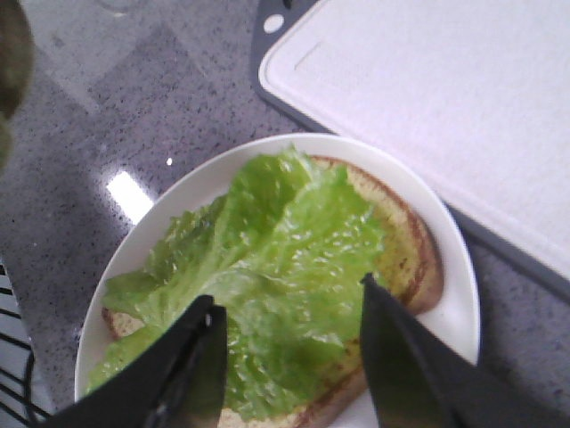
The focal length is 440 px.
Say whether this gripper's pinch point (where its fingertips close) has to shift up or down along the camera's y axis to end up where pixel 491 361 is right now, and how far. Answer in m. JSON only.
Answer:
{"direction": "down", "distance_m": 0.026}

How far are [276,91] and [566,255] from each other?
0.182 metres

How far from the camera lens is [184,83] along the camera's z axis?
1.087ft

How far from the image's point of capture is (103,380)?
0.187 meters

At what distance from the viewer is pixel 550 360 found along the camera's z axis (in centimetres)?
15.7

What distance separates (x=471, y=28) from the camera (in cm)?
24.2

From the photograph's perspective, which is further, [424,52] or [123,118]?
[123,118]

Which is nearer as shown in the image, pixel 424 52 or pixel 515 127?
pixel 515 127

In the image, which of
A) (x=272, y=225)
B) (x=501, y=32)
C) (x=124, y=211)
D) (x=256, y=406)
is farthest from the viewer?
(x=124, y=211)

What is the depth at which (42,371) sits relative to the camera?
0.794 ft

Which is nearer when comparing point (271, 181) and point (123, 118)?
point (271, 181)

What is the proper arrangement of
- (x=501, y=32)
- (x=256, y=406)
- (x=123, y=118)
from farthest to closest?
(x=123, y=118) → (x=501, y=32) → (x=256, y=406)

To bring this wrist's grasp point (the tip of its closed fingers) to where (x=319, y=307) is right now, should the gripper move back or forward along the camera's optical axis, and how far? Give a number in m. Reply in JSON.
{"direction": "forward", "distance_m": 0.044}

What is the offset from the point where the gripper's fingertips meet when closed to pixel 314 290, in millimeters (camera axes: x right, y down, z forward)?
(9, 1, 50)

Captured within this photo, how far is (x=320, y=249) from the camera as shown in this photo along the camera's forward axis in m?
0.175

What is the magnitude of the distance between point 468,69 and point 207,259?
164 millimetres

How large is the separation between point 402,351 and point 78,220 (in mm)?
268

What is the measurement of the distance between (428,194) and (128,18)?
1.176 feet

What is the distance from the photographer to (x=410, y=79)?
0.241 m

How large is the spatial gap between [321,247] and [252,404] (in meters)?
0.062

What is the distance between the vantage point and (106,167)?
12.41 inches

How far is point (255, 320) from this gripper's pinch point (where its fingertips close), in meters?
0.050

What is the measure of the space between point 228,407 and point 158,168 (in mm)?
175

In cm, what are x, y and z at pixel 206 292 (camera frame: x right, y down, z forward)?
(-3.1, 3.6, 17.9)

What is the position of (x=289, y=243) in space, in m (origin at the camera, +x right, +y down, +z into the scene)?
(0.003, 0.017, 0.180)

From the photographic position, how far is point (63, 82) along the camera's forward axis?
0.404 metres

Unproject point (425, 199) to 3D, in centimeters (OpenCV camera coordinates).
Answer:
(6.0, -0.2, 18.5)
